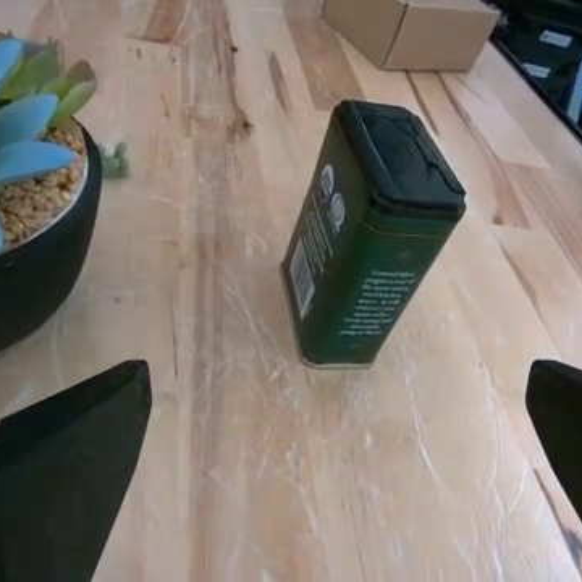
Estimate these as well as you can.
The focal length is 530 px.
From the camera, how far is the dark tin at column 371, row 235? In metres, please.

0.162

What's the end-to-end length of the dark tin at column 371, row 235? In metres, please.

0.098

